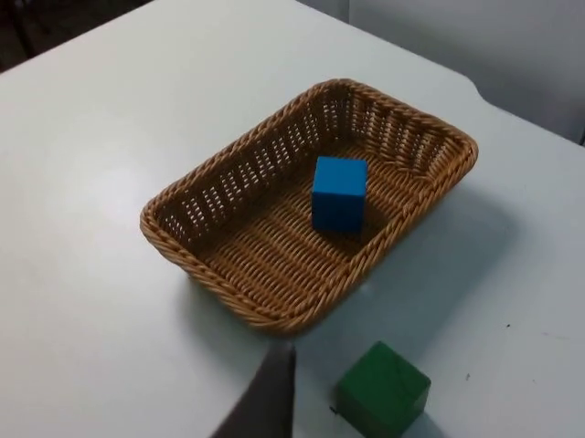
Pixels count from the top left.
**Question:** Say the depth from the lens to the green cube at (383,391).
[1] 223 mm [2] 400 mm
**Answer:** [2]

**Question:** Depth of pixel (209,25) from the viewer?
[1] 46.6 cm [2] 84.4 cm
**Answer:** [2]

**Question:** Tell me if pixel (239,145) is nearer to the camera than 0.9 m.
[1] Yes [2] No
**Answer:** [1]

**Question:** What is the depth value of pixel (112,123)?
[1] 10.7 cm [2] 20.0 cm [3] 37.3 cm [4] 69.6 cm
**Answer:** [4]

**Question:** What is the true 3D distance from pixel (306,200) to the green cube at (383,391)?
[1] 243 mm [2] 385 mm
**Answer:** [1]

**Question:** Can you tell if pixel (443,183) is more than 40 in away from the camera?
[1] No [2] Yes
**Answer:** [1]

